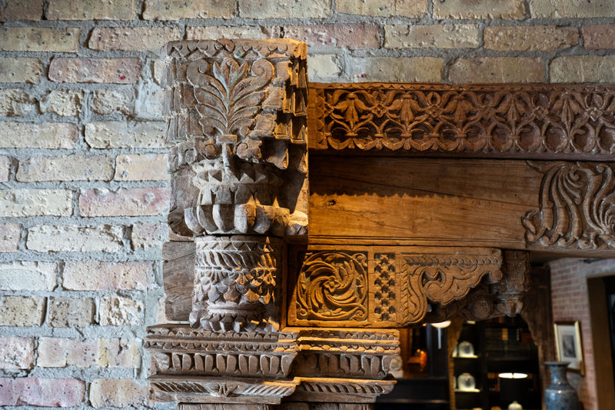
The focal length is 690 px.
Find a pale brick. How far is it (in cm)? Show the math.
Pixel: (75, 238)
Endpoints: (28, 238), (121, 238)
Span in the image = 121 - 28 = 93 px
Physical span ≈ 19.1 cm
Depth = focal length · physical span / span in the image = 690 · 19.1 / 93 = 141.7 cm
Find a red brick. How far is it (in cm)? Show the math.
Pixel: (337, 35)
Endpoints: (284, 32), (379, 37)
Span in the image = √((379 - 284)² + (37 - 32)²) = 95 px
Physical span ≈ 19.9 cm
Depth = focal length · physical span / span in the image = 690 · 19.9 / 95 = 144.5 cm
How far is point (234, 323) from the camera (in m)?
1.156
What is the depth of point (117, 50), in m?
1.470
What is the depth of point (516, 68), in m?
1.424
